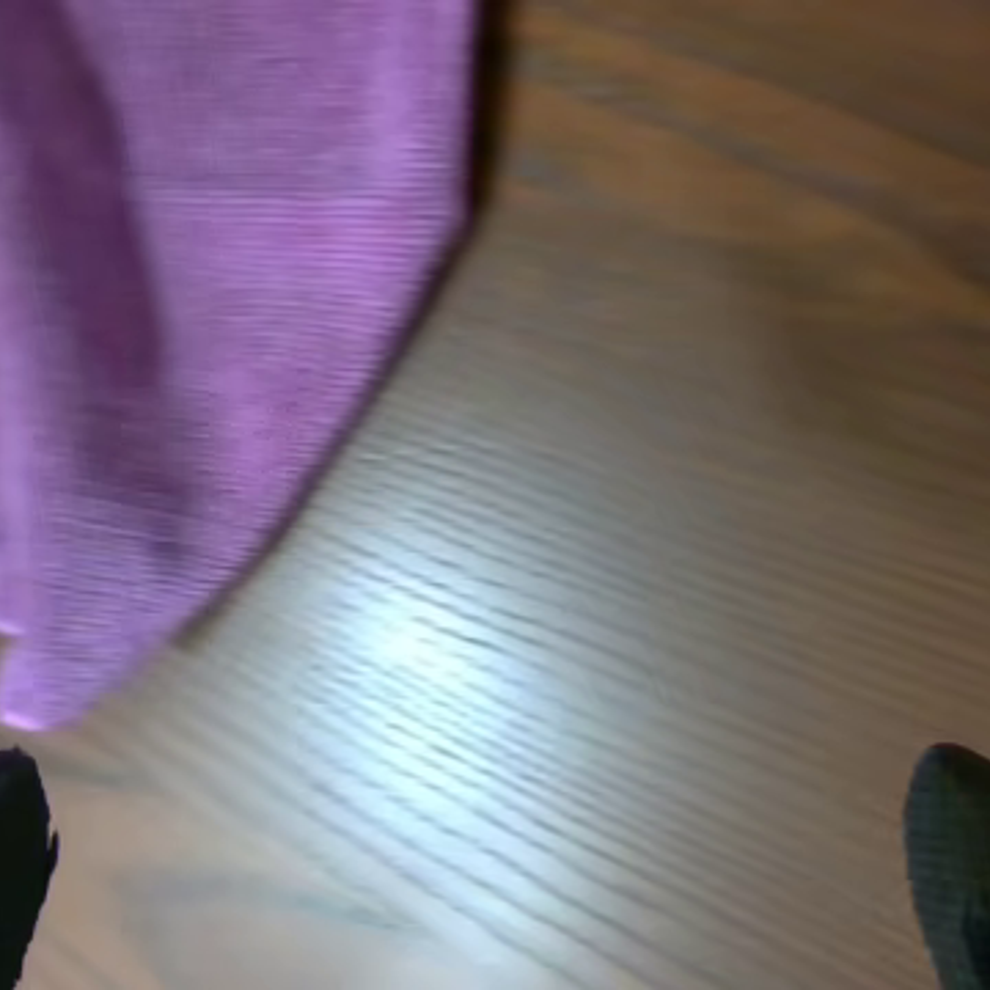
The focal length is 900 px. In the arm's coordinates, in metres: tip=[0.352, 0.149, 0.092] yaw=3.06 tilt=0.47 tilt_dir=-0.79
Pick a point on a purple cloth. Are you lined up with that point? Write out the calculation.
Purple cloth: pixel (67, 224)
Where the gripper would land: (642, 593)
Gap right in the image ≈ -0.152 m
Gap up in the image ≈ 0.085 m
Image right, in the arm's axes = (cos(yaw), sin(yaw)) = (cos(3.06), sin(3.06)) = (-0.997, 0.082)
Image up, in the arm's axes = (-sin(yaw), cos(yaw)) = (-0.082, -0.997)
Move = gap right · image right + gap up · image up = -0.152 · (-0.997, 0.082) + 0.085 · (-0.082, -0.997) = (0.145, -0.097) m
New position = tip + move = (0.352, 0.149) + (0.145, -0.097) = (0.497, 0.052) m
Distance to move = √(0.145² + (-0.097)²) = 0.174 m
Lined up (within 0.02 m)? 0.174 ≥ 0.02, so no
